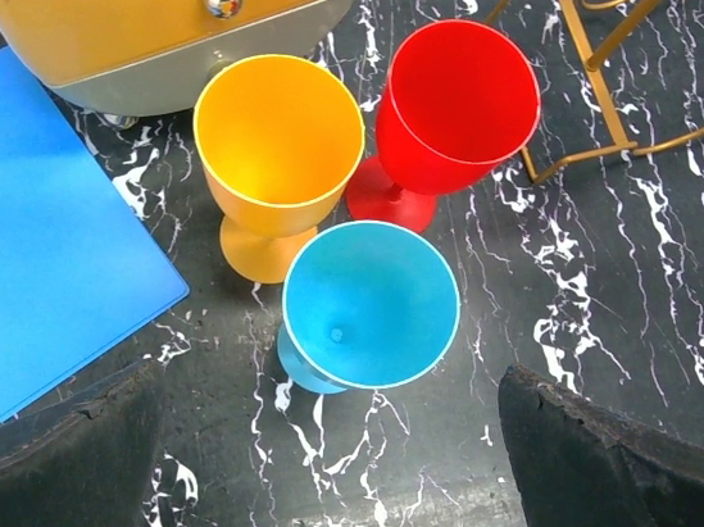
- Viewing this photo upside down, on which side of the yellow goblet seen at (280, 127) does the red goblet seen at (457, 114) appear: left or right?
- Left
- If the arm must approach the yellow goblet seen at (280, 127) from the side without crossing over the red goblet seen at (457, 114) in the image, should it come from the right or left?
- Left
